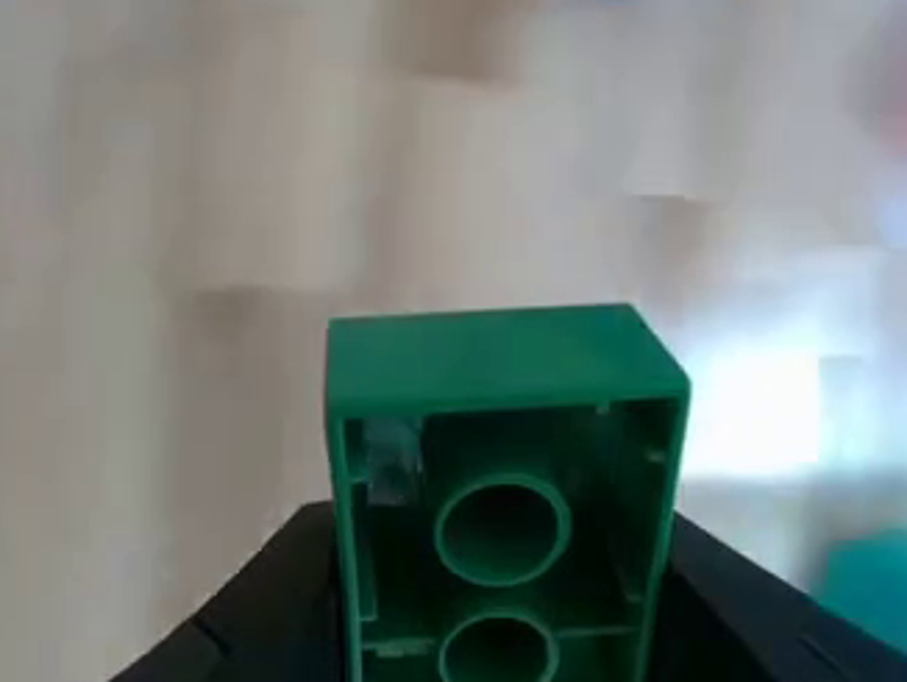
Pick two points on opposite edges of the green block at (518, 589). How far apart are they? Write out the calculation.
Real size ≈ 2.8 cm
Edge pixels: (347, 598), (655, 582)
Size in the image = √((655 − 347)² + (598 − 582)²) = 308 px
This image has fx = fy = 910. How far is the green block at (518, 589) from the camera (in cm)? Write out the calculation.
Depth = focal length × real size / size in the image = 910 × 2.8 / 308 = 8.3 cm
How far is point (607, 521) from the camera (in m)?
0.089
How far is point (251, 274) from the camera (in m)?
0.185
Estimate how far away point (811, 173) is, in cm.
28.3
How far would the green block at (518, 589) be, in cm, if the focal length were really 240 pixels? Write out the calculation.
Depth = focal length × real size / size in the image = 240 × 2.8 / 308 = 2.2 cm
